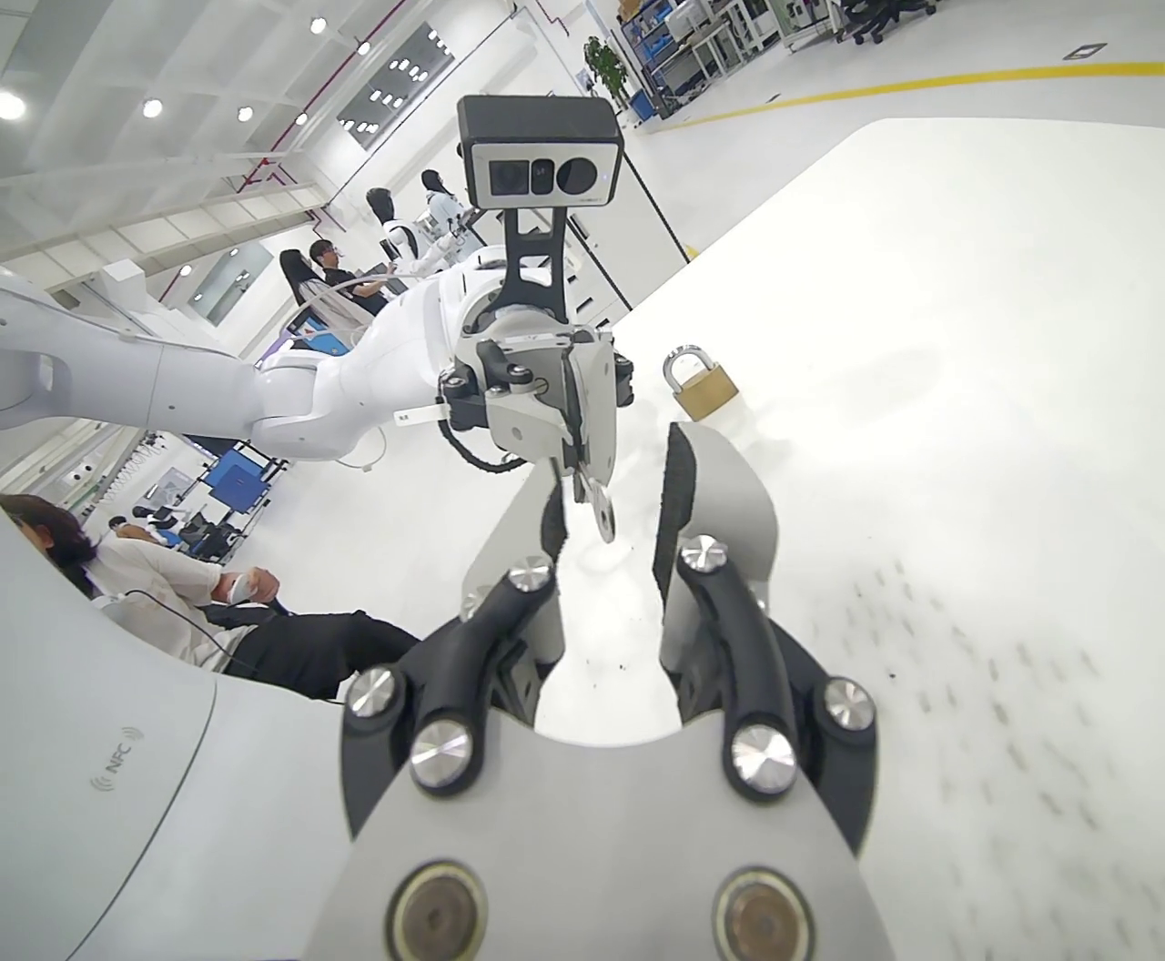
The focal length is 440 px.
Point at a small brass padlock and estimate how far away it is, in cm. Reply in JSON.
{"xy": [702, 395], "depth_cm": 36.0}
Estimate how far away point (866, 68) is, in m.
2.64
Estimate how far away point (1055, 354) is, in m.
0.21
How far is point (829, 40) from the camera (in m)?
3.63
